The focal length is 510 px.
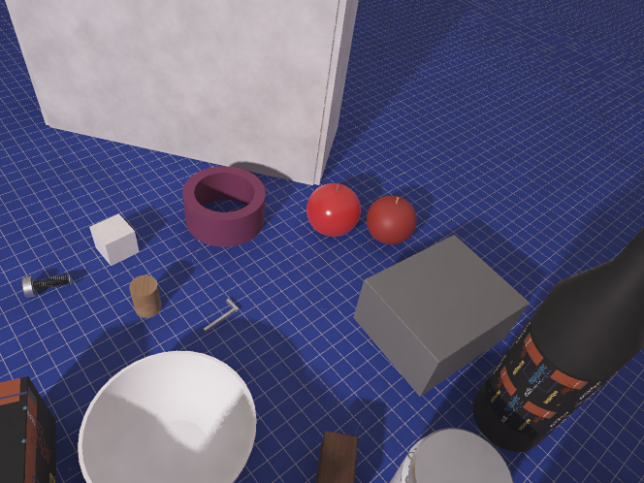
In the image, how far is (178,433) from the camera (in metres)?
0.479

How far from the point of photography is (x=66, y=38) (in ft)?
2.163

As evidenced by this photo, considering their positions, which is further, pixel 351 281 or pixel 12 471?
pixel 351 281

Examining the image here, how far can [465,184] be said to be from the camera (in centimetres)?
79.6

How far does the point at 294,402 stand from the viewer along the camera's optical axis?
0.517 m

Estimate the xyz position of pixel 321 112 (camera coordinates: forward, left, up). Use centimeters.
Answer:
(66.3, 0.0, 16.8)

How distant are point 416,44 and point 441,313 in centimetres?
78.8

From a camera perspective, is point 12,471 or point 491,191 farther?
point 491,191

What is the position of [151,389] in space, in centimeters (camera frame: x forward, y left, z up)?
(48.4, 16.2, -14.1)

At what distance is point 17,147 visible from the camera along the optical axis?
2.403 feet

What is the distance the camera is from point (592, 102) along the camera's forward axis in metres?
1.032

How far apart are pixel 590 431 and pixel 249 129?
550 mm

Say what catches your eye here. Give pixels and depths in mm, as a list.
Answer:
- box [437,311]: 526 mm
- cylinder [145,296]: 538 mm
- block [335,475]: 431 mm

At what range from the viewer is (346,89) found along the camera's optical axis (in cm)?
95.1

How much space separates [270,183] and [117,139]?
24.2cm

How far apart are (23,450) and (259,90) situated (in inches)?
18.53

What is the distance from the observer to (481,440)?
401 mm
